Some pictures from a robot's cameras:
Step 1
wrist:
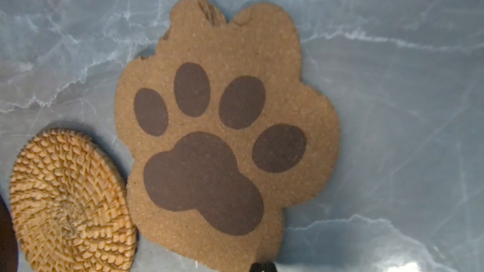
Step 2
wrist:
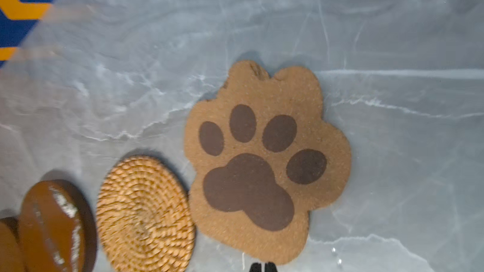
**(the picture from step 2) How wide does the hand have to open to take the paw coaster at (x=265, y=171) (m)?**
0.12 metres.

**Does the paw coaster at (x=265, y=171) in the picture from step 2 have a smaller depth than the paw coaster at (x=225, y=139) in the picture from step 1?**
Nope.

